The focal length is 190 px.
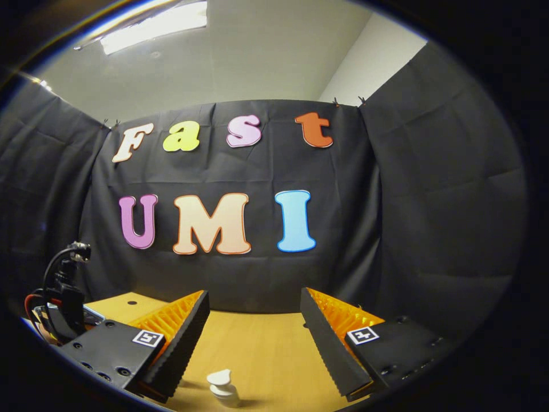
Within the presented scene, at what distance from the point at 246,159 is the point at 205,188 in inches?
10.57

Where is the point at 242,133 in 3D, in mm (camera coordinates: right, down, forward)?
(-170, -469, 943)

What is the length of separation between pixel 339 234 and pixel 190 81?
8.479ft

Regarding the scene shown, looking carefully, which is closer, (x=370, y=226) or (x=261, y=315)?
(x=261, y=315)

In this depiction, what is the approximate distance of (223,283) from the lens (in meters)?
0.749

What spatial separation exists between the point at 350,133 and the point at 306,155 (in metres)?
0.362

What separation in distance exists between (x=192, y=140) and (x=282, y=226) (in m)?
0.749

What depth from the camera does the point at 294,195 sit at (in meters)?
0.853

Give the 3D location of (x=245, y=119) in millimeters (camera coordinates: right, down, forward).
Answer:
(-163, -586, 967)

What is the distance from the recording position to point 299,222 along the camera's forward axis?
32.25 inches

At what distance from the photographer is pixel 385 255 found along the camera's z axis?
786 mm

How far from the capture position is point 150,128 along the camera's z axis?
0.932 m

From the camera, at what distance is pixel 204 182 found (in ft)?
2.813

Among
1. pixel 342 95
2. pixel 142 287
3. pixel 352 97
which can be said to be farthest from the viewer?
pixel 342 95

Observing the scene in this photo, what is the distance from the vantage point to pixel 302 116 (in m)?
0.985

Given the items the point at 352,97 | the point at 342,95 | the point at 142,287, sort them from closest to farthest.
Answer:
the point at 142,287
the point at 352,97
the point at 342,95

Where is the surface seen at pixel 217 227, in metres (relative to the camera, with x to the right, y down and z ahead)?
(-0.259, 0.111, 0.798)

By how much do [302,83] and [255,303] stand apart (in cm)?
275.7

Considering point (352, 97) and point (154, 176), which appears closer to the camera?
point (154, 176)

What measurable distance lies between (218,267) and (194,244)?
0.168 m

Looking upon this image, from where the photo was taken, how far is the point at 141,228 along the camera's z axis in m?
0.757

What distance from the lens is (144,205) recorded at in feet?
2.511
